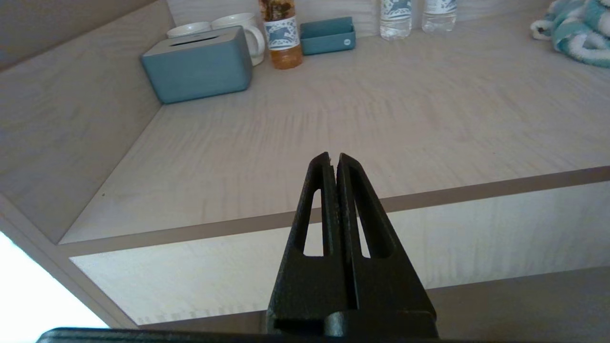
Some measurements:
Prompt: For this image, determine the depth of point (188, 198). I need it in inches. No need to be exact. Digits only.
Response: 13

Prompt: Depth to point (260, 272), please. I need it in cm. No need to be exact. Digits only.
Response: 33

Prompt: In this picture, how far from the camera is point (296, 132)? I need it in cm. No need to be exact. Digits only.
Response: 42

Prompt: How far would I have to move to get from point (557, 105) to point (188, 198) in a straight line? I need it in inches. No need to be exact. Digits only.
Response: 18

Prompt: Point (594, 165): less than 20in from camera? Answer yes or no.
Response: Yes

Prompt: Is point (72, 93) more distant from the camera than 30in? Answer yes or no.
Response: No

